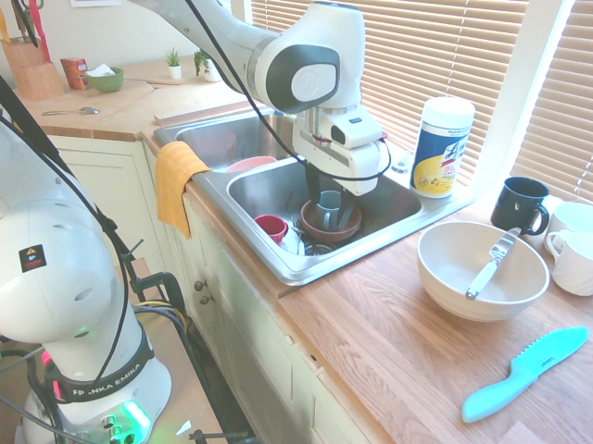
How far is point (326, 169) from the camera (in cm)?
61.5
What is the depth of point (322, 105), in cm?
53.7
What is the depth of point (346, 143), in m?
0.520
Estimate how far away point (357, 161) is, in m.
0.526
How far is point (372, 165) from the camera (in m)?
0.540
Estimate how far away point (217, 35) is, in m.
0.482
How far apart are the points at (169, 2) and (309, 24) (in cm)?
16.7
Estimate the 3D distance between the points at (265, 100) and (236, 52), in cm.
8.3
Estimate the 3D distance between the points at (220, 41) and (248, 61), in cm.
5.7
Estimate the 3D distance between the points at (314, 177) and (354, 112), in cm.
17.0
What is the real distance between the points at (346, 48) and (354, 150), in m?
0.135
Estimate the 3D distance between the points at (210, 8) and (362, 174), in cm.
29.7
